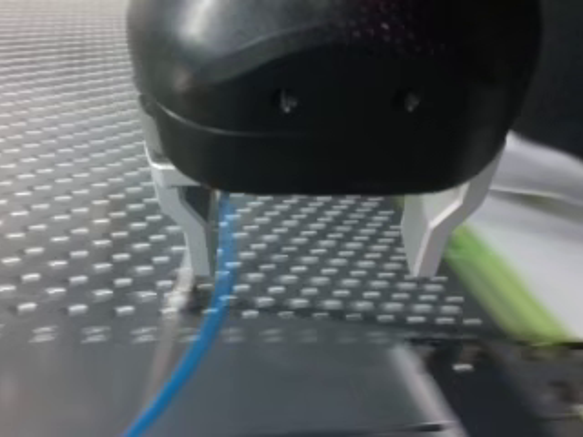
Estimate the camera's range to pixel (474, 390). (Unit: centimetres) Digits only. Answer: 26.8
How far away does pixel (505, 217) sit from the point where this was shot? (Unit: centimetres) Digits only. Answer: 49.5
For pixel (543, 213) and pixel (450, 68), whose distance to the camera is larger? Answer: pixel (543, 213)
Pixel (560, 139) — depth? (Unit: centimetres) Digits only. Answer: 80.7
